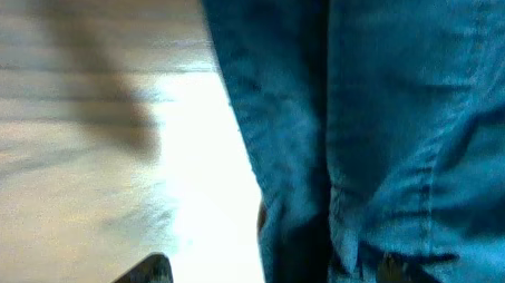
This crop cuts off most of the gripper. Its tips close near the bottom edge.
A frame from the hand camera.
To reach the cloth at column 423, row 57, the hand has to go right.
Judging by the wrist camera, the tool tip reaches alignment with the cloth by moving up.
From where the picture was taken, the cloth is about 11 cm away.
